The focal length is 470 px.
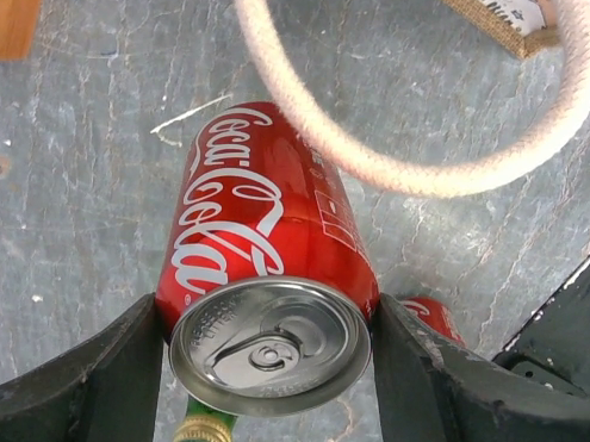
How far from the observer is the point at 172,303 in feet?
0.395

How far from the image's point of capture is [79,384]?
77 mm

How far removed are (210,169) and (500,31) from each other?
9.47 inches

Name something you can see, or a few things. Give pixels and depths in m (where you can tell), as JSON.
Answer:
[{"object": "red cola can", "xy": [264, 251], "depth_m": 0.116}, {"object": "cream rope handle", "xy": [424, 180]}]

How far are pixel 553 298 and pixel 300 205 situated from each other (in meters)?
0.319

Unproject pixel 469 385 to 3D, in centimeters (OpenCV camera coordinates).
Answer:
(2.9, 2.7, 7.7)

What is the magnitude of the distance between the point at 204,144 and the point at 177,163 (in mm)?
197

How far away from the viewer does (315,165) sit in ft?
0.523

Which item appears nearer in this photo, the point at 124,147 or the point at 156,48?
the point at 156,48

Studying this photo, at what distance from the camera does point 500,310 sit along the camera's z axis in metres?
0.376

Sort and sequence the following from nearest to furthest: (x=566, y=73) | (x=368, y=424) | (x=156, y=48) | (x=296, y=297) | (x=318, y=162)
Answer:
(x=296, y=297) → (x=566, y=73) → (x=318, y=162) → (x=156, y=48) → (x=368, y=424)

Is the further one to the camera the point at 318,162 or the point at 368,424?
the point at 368,424

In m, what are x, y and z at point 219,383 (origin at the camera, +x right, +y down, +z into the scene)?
(-0.021, 0.045, 0.126)

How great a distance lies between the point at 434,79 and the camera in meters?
0.319

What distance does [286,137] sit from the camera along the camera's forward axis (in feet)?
0.544

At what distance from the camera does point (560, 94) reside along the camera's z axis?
135 mm

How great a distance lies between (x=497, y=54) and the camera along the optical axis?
1.018 feet
